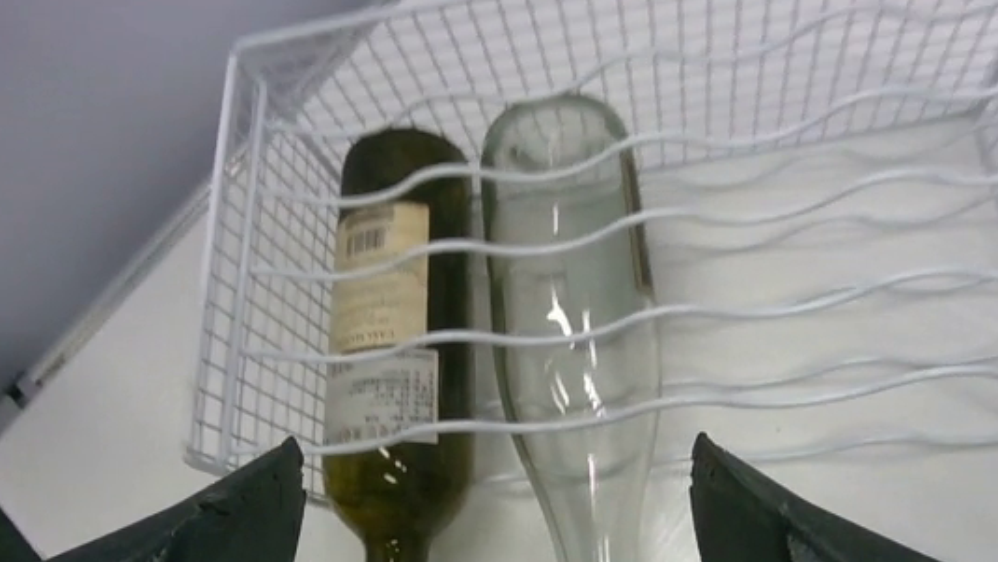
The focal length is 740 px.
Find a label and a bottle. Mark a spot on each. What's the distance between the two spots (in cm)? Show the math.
Label: pixel (385, 396), depth ≈ 33.6 cm
Bottle: pixel (401, 490), depth ≈ 33.2 cm
Gap in the image plane ≈ 4.3 cm
Depth gap = 33.6 − 33.2 = 0.4 cm
Total distance = √(gap in the image plane² + depth gap²) = √(4.3² + 0.4²) = 4.3 cm
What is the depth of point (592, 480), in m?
0.33
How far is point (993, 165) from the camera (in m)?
0.40
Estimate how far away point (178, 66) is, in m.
0.50
